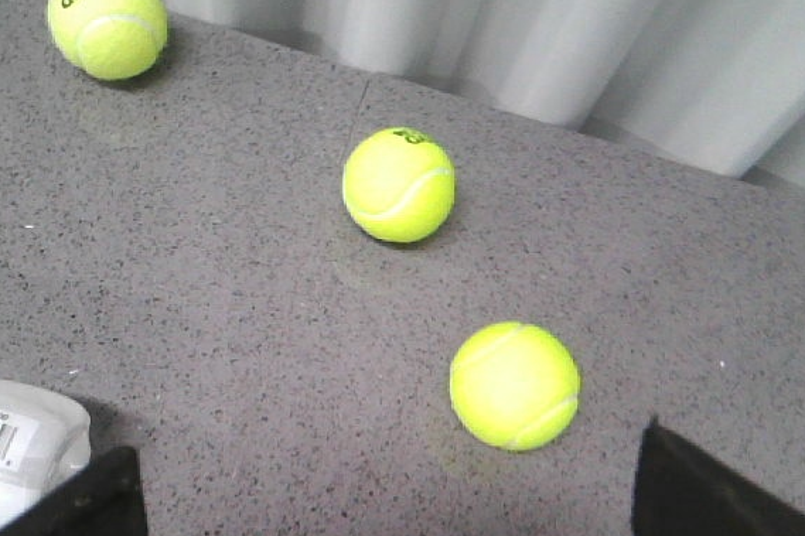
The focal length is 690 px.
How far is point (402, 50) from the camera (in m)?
0.49
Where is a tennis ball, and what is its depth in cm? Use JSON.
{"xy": [515, 378], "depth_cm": 34.1}
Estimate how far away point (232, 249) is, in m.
0.41
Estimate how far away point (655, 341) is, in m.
0.44
